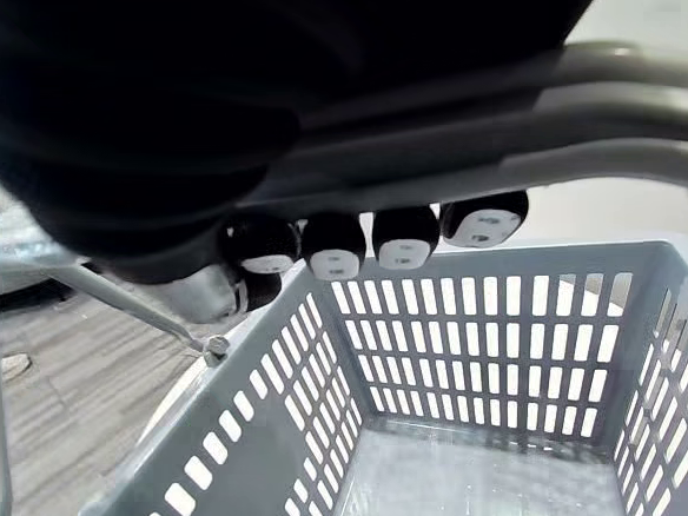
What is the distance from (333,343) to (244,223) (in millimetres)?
246

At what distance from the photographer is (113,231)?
2.33 inches

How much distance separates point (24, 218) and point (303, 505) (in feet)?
0.842

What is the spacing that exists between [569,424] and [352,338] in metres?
0.189

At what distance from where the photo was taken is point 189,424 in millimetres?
179

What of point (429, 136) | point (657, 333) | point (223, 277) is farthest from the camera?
point (657, 333)

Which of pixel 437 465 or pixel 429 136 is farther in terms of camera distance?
pixel 437 465

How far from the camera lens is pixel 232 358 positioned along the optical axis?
21.2cm

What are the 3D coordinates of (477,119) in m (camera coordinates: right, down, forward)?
(0.021, -0.022, 0.058)

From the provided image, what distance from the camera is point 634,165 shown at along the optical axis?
0.058m

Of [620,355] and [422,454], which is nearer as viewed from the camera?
[620,355]

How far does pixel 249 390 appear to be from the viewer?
0.730 ft

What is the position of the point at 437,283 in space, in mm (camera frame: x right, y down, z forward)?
(67, 18, 259)

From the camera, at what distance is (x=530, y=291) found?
0.241 m

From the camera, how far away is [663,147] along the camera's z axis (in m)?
0.055

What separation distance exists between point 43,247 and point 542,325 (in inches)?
11.07

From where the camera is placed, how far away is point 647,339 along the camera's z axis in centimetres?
23.2

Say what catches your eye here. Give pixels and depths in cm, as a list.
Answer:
- grey basket (483, 326): 26.5 cm
